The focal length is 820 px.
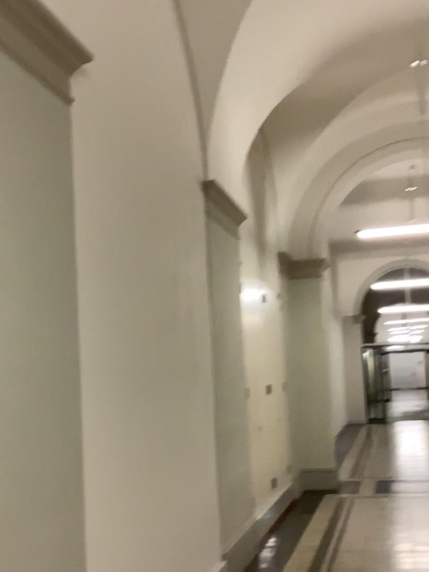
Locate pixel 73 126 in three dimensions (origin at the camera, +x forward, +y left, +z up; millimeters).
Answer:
(3648, 624, 702)

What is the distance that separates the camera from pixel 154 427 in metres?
4.39

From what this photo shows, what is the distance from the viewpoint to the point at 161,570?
14.2ft

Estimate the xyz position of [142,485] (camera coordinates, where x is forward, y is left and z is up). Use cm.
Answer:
(420, 37, -102)

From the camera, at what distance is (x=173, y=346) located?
4504 millimetres

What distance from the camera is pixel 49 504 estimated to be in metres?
3.19

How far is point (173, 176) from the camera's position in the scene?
4.68 m

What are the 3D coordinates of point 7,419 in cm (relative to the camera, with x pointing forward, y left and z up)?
(281, 71, -46)

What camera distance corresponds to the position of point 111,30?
438 cm

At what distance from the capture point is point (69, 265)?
3.57 metres

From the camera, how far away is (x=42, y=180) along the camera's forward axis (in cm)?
331

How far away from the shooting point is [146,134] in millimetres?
4705
